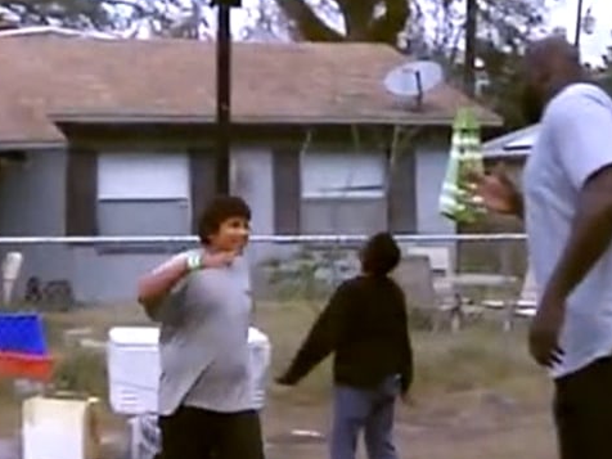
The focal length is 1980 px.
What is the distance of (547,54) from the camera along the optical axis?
21.4ft

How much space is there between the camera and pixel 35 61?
24525 mm

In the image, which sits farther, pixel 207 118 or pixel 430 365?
pixel 207 118

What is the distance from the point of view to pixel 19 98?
23.3 metres

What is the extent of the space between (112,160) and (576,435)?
56.6ft

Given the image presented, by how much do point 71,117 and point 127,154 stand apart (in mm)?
1007

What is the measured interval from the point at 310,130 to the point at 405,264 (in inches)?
214

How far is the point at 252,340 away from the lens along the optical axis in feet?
33.7

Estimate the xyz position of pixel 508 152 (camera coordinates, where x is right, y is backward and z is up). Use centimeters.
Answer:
(329, -3210, 125)

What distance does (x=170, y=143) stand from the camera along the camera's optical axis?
921 inches

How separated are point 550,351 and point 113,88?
1823 centimetres

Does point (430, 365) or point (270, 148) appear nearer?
point (430, 365)

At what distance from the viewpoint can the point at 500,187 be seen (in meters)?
6.68

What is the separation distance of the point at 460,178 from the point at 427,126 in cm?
336

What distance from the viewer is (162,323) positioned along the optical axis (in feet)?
26.9

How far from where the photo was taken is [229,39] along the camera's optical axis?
11.1 m

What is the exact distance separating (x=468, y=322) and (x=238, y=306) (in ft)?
27.8

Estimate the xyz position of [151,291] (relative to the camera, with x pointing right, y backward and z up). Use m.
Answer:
(-0.61, -7.91, -0.25)

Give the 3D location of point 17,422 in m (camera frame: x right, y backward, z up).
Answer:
(-1.90, -13.21, -1.27)

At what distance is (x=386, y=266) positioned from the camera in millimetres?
9086
